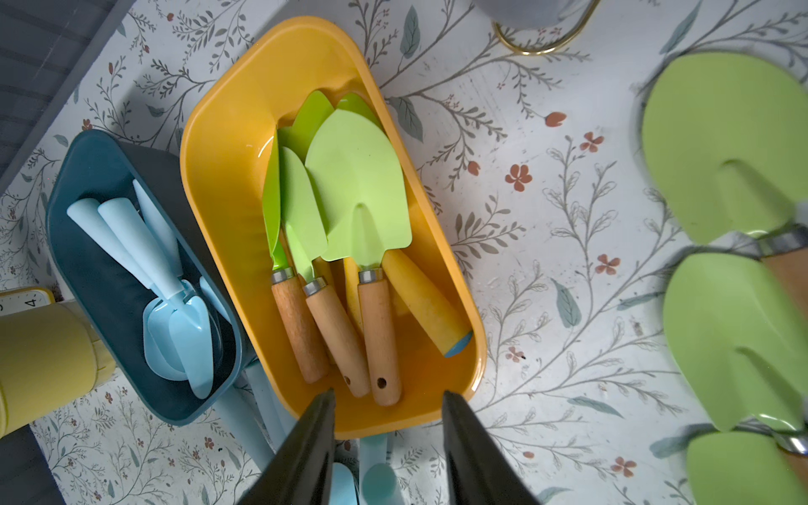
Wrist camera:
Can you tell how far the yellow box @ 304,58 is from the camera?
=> The depth is 19.3 cm.
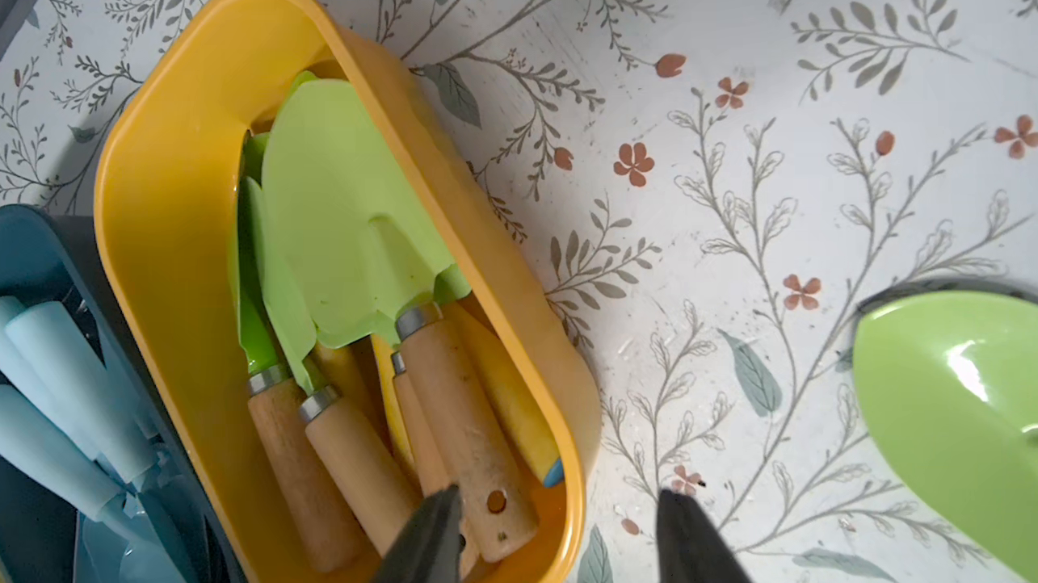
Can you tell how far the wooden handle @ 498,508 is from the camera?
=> The depth is 19.1 cm.
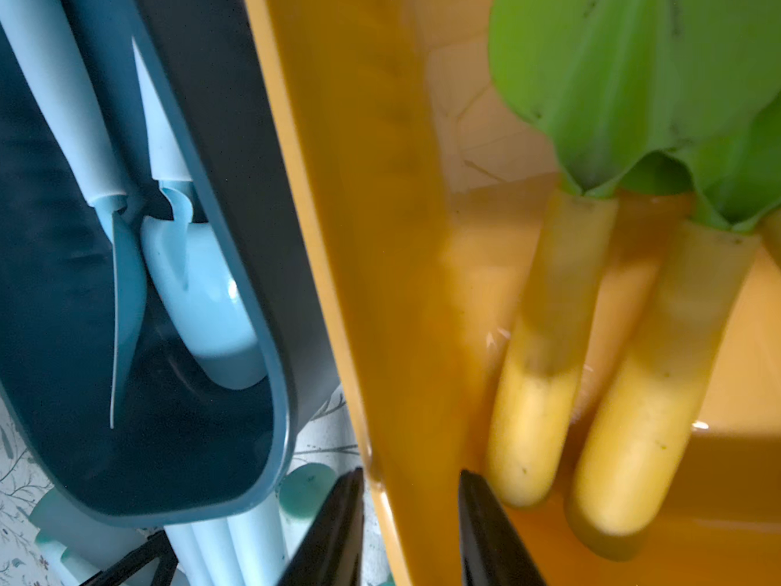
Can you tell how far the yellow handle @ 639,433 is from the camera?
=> The depth is 10.7 cm.
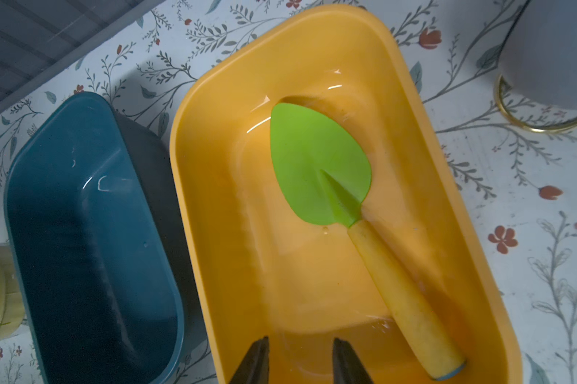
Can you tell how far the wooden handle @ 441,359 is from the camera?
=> The depth is 13.9 cm.
